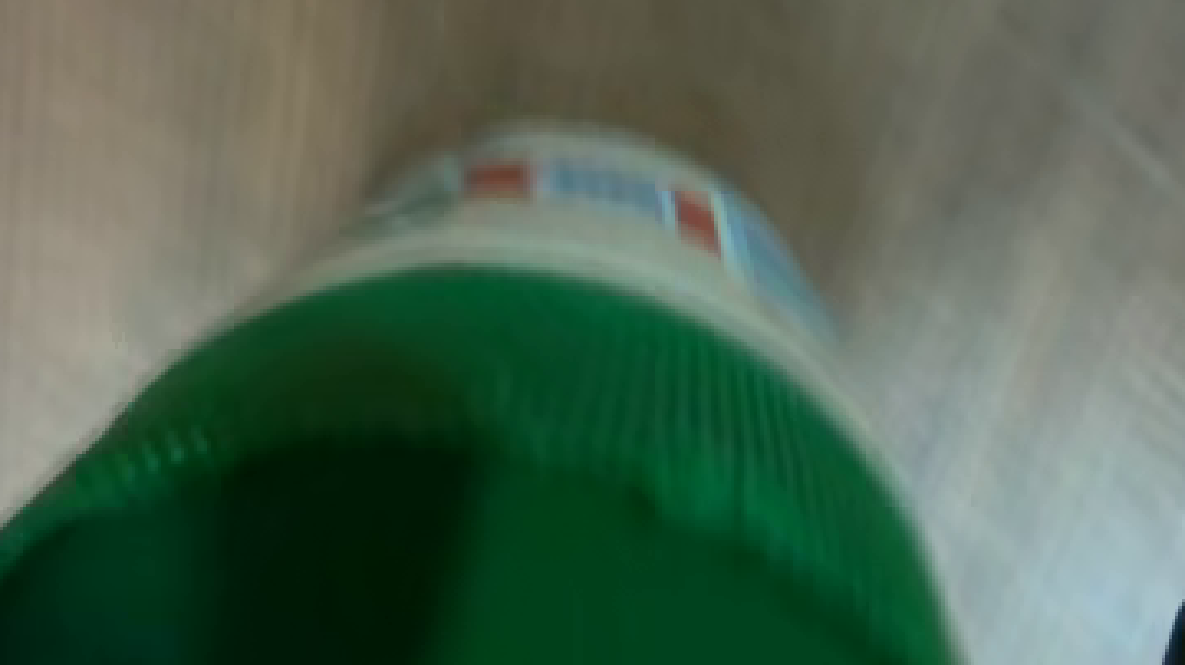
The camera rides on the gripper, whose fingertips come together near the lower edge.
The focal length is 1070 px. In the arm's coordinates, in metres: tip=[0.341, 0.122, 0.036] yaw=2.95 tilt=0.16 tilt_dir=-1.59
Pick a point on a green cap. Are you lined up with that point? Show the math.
Green cap: at (459, 587)
Spot straight below the gripper: (657, 416)
Gap right in the picture ≈ -0.007 m
Gap up in the picture ≈ 0.028 m, after correcting for the viewing angle (in raw pixels, the point is below the landing spot)
Picture right, in the arm's axes = (cos(yaw), sin(yaw)) = (cos(2.95), sin(2.95)) = (-0.982, 0.190)
Picture up, in the arm's axes = (-sin(yaw), cos(yaw)) = (-0.190, -0.982)
Move = gap right · picture right + gap up · picture up = -0.007 · (-0.982, 0.190) + 0.028 · (-0.190, -0.982) = (0.002, -0.029) m
Goal = tip + move = (0.341, 0.122) + (0.002, -0.029) = (0.343, 0.093) m
Length of the move = √(0.002² + (-0.029)²) = 0.029 m
Lined up (within 0.02 m)? 0.029 ≥ 0.02, so no
